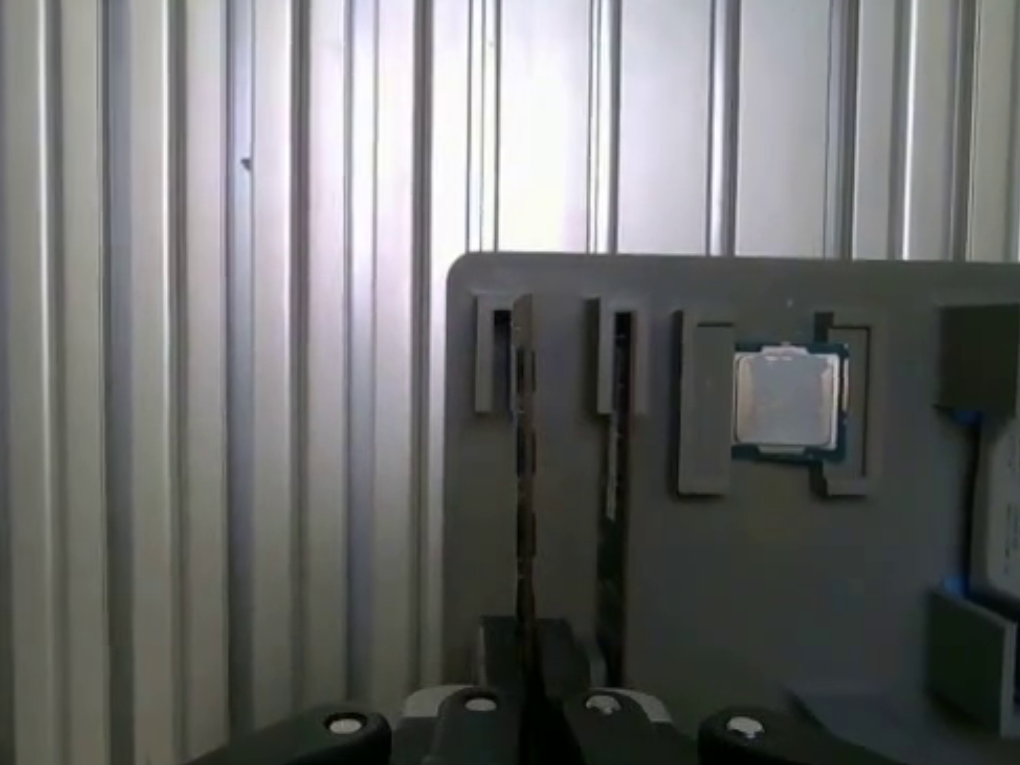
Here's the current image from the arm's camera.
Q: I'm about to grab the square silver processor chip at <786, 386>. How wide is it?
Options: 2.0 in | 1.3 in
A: 1.3 in
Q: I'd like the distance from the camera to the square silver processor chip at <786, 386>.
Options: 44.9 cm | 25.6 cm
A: 25.6 cm
